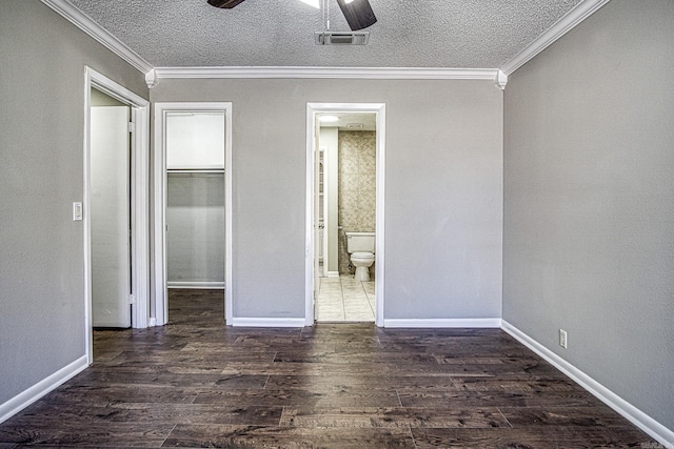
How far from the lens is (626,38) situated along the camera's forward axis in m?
2.11

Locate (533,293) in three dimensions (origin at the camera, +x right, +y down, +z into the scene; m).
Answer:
(1.61, 0.57, 3.07)

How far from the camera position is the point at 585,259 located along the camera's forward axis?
2.44 metres

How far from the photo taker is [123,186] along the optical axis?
135 inches

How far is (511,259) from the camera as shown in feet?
11.3

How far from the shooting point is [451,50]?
10.2ft

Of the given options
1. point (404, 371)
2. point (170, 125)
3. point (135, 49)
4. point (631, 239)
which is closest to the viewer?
point (631, 239)

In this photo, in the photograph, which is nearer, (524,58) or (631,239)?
(631,239)

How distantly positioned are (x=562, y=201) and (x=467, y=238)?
105 centimetres

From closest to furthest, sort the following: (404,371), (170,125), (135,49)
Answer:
(404,371)
(135,49)
(170,125)

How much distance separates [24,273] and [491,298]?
3.64 m

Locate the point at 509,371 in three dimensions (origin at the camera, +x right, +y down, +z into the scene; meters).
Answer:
(1.22, 1.04, 2.64)

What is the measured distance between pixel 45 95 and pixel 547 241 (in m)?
3.57

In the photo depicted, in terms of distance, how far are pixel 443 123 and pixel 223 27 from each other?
210 centimetres

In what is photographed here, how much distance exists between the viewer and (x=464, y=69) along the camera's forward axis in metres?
3.52

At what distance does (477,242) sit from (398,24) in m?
2.07

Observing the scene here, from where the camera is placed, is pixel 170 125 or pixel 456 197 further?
pixel 170 125

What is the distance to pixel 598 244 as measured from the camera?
7.58 feet

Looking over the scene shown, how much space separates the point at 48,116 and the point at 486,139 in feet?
11.4

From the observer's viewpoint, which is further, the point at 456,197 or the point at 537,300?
the point at 456,197

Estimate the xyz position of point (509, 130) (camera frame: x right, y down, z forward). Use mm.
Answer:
(1600, -871, 3473)

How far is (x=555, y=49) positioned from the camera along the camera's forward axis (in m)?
2.77

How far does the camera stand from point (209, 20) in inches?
103
